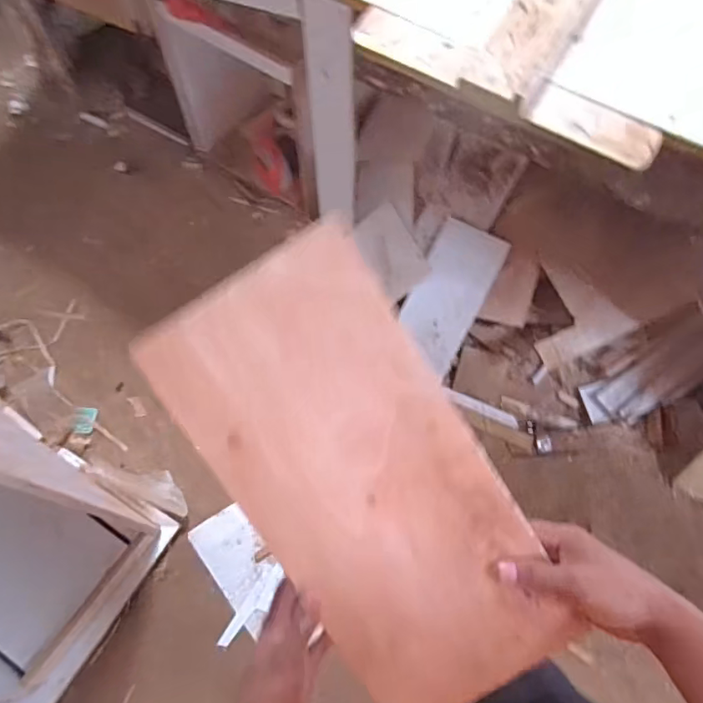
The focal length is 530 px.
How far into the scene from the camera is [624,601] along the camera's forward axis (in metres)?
0.393

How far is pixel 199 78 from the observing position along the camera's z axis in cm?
160.1

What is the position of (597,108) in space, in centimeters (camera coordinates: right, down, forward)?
(36.6, -35.5, 82.2)

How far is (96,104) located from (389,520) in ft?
6.396

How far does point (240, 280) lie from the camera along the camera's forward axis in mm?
429

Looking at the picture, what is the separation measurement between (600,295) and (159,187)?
1.364 m

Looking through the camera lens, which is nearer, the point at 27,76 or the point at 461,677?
the point at 461,677

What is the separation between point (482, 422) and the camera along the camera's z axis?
1.454 meters

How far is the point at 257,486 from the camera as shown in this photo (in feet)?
1.435

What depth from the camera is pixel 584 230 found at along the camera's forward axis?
137.6cm

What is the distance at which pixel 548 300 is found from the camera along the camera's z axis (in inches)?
55.89

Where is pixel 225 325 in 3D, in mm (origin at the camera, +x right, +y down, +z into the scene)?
(-100, -18, 430)

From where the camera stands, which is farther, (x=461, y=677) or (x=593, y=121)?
(x=593, y=121)

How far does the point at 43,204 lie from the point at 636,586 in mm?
1898

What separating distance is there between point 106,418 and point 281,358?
118.7cm

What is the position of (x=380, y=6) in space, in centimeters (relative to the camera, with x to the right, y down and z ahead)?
(4.8, -55.3, 92.1)

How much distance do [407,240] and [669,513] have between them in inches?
39.24

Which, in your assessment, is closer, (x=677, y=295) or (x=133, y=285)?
(x=677, y=295)

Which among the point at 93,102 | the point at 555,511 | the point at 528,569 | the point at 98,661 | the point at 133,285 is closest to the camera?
the point at 528,569

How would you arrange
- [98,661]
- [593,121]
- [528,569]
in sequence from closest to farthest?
[528,569] → [593,121] → [98,661]

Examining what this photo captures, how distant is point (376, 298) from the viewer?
1.417 feet

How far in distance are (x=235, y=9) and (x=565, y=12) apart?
2.368 feet

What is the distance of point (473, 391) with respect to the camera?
1.492 meters
